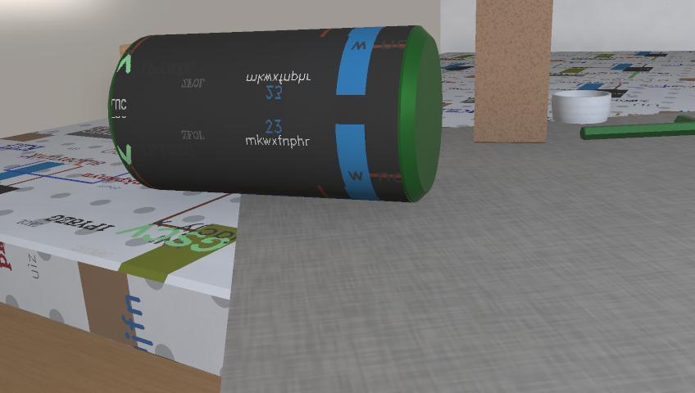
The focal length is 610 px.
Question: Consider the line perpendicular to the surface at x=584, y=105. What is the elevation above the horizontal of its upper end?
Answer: 2°

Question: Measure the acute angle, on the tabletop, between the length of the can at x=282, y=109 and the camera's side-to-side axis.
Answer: 17°

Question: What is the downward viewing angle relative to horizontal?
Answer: 16°

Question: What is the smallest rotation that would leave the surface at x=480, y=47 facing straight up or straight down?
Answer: 90°

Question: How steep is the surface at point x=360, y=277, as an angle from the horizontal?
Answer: 0°

